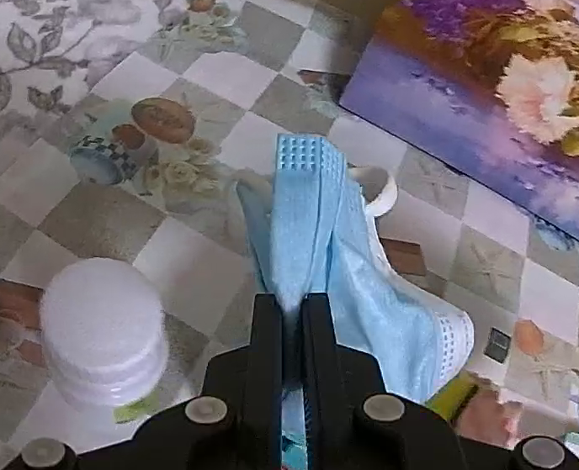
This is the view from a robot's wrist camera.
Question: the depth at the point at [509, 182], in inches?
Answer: 17.1

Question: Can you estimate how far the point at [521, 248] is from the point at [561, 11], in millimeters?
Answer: 203

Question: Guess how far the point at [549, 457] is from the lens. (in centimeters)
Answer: 6.8

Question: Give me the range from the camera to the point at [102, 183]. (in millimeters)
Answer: 343

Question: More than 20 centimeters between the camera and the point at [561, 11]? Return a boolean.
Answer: True

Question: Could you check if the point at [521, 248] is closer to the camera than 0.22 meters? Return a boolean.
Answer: False

